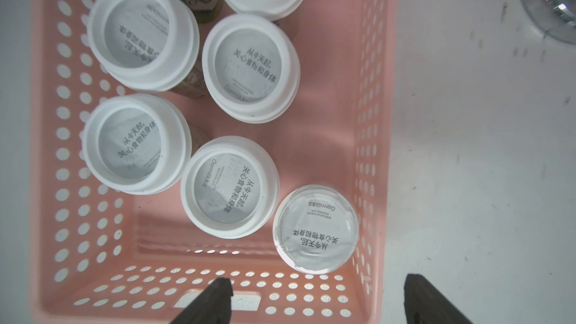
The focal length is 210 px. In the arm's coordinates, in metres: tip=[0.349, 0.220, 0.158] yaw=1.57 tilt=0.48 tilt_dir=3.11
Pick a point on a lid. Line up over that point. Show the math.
Lid: at (315, 219)
Spot straight below the gripper: (307, 230)
Error right in the picture ≈ 0.006 m
Error up in the picture ≈ 0.008 m
Picture right, in the arm's axes = (cos(yaw), sin(yaw)) = (cos(1.57), sin(1.57)) = (0.001, 1.000)
Picture up, in the arm's axes = (-sin(yaw), cos(yaw)) = (-1.000, 0.001)
Move = error right · picture right + error up · picture up = 0.006 · (0.001, 1.000) + 0.008 · (-1.000, 0.001) = (-0.008, 0.006) m
Target = tip + move = (0.349, 0.220) + (-0.008, 0.006) = (0.341, 0.226) m
Distance to move = √((-0.008)² + 0.006²) = 0.010 m
Lined up before the move (within 0.02 m)? 0.010 < 0.02, so yes
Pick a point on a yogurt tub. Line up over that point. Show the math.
Yogurt tub: at (229, 190)
Spot straight below the gripper: (307, 230)
Error right in the picture ≈ -0.059 m
Error up in the picture ≈ 0.031 m
Picture right, in the arm's axes = (cos(yaw), sin(yaw)) = (cos(1.57), sin(1.57)) = (0.001, 1.000)
Picture up, in the arm's axes = (-sin(yaw), cos(yaw)) = (-1.000, 0.001)
Move = error right · picture right + error up · picture up = -0.059 · (0.001, 1.000) + 0.031 · (-1.000, 0.001) = (-0.031, -0.059) m
Target = tip + move = (0.349, 0.220) + (-0.031, -0.059) = (0.318, 0.161) m
Distance to move = √((-0.031)² + (-0.059)²) = 0.067 m
Lined up before the move (within 0.02 m)? 0.067 ≥ 0.02, so no
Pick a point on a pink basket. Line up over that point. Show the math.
Pink basket: at (123, 258)
Spot straight below the gripper: (307, 230)
Error right in the picture ≈ -0.191 m
Error up in the picture ≈ -0.043 m
Picture right, in the arm's axes = (cos(yaw), sin(yaw)) = (cos(1.57), sin(1.57)) = (0.001, 1.000)
Picture up, in the arm's axes = (-sin(yaw), cos(yaw)) = (-1.000, 0.001)
Move = error right · picture right + error up · picture up = -0.191 · (0.001, 1.000) + (-0.043) · (-1.000, 0.001) = (0.043, -0.191) m
Target = tip + move = (0.349, 0.220) + (0.043, -0.191) = (0.392, 0.029) m
Distance to move = √(0.043² + (-0.191)²) = 0.196 m
Lined up before the move (within 0.02 m)? 0.196 ≥ 0.02, so no
